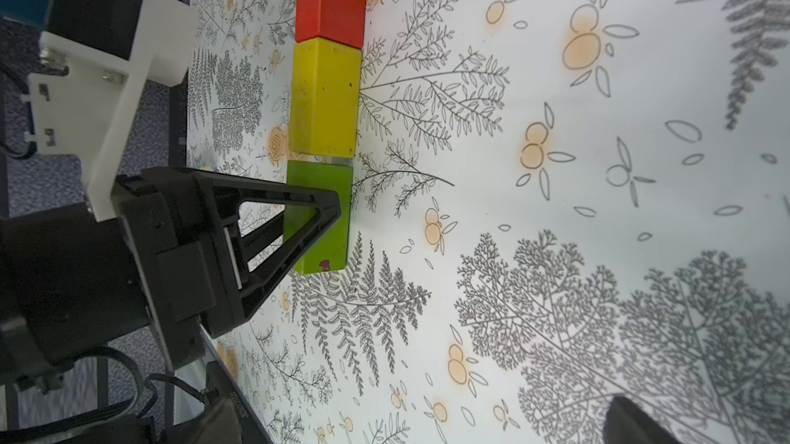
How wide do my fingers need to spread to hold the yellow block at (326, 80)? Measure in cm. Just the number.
3.9

